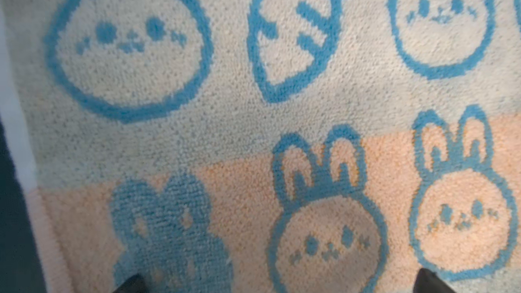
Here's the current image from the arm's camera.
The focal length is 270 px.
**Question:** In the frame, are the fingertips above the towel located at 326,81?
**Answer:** no

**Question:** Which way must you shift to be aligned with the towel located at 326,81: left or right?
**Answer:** right

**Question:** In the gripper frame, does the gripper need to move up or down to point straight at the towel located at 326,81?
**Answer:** up

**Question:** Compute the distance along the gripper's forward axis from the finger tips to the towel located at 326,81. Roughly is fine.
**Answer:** 3 centimetres

